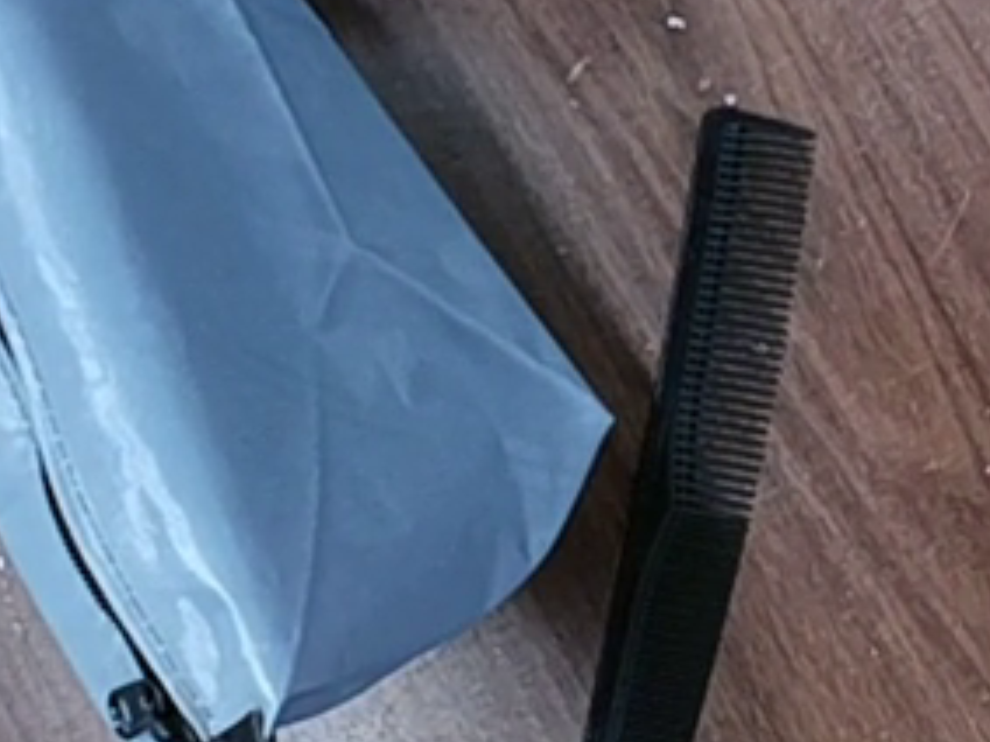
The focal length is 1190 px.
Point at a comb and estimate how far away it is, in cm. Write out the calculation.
Pixel: (722, 355)
Endpoints: (633, 493), (749, 516)
Apparent span = √((749 - 633)² + (516 - 493)²) = 118 px
Actual span ≈ 2.5 cm
Depth = focal length × actual span / apparent span = 1190 × 2.5 / 118 = 25.2 cm
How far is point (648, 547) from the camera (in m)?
0.241
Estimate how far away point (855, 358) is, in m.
0.245
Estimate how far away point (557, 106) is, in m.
0.265
